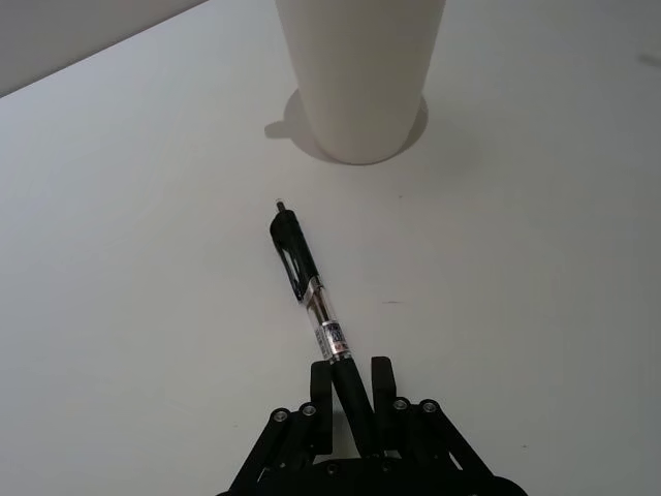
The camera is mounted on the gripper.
Camera-wise, the point at (518,404) or the point at (419,203), which is closer? Tell me briefly.
=> Going with the point at (518,404).
Camera-wise, the point at (621,154) or the point at (601,309), which is closer? Tell me briefly.
=> Going with the point at (601,309).
Camera-wise, the point at (249,40) or the point at (26,251), which is closer? Tell me briefly.
=> Going with the point at (26,251).
What's the z-distance of the point at (560,339) from the camera? Measure in meters. Tell me briefly.
=> Depth: 0.174 meters.
Using depth, how far is the point at (518,404) from the point at (601,309)? Measure in meters. Tell me briefly.
=> Roughly 0.060 meters in a straight line.
